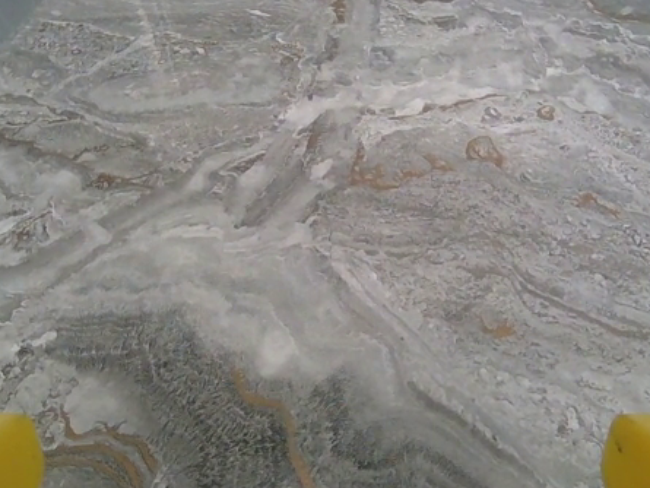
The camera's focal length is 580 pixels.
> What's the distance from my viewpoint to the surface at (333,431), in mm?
Roughly 155 millimeters.
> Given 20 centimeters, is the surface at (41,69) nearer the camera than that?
no
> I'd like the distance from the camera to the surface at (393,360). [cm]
It's 16.7 centimeters away.
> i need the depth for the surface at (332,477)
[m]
0.148 meters or so.
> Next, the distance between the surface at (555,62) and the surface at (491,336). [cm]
13.9 centimeters
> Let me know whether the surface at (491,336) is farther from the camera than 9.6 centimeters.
yes
